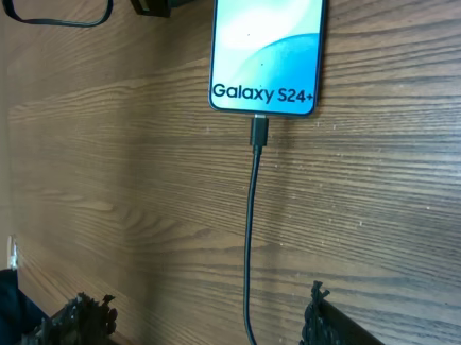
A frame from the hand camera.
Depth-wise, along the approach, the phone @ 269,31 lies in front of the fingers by 0.197 m.
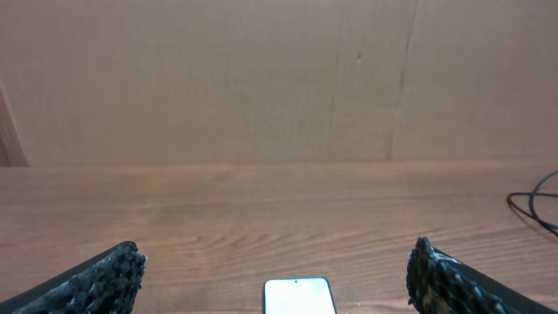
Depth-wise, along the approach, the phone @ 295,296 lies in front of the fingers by 0.143 m.
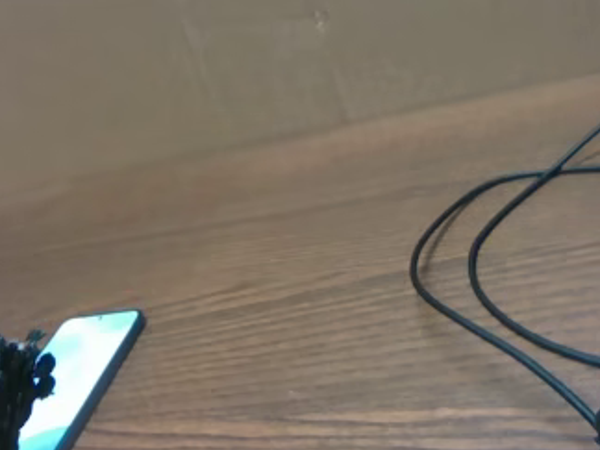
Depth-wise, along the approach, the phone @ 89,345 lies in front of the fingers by 0.263 m.
